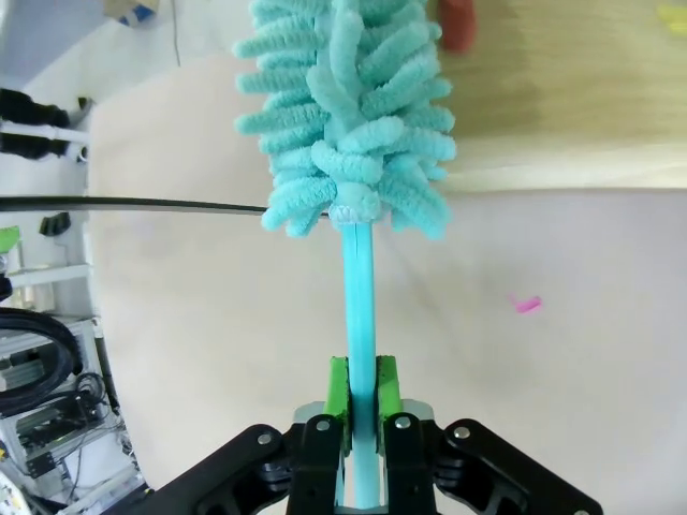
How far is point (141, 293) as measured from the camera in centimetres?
43.8

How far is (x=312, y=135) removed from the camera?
112 mm

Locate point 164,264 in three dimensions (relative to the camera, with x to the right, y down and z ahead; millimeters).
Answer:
(-207, -3, 420)

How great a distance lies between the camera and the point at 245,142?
36.8 cm

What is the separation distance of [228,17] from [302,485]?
1.67 m

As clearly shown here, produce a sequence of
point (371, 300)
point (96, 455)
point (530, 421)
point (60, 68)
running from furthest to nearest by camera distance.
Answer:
point (60, 68) → point (96, 455) → point (530, 421) → point (371, 300)

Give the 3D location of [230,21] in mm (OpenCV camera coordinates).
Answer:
(-449, -982, 1288)

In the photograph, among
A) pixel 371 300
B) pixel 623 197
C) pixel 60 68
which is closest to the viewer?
pixel 371 300

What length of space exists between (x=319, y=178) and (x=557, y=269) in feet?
0.86

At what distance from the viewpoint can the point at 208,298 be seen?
0.40m

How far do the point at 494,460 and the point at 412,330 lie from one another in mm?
252

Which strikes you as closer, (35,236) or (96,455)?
(96,455)

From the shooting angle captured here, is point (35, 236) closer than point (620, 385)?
No

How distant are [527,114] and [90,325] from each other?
2030mm

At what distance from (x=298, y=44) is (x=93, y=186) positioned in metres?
0.48

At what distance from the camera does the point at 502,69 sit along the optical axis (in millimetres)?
148

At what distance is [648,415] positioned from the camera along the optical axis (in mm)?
271

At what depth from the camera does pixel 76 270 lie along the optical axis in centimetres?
157.2

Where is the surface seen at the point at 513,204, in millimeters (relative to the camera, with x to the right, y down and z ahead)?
(143, -52, 299)

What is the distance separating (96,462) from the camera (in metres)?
1.55

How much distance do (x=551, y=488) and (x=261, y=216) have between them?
340 millimetres

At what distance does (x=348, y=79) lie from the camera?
0.324 ft

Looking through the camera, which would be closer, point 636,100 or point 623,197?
point 636,100
